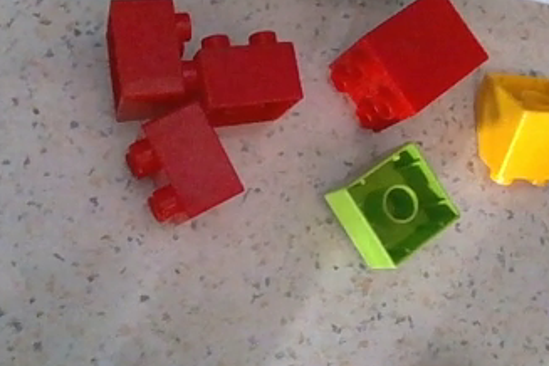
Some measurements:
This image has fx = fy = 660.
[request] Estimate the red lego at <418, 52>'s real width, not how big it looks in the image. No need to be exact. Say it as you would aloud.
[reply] thirty-one millimetres
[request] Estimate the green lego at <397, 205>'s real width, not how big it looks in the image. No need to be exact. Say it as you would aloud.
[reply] thirty-seven millimetres
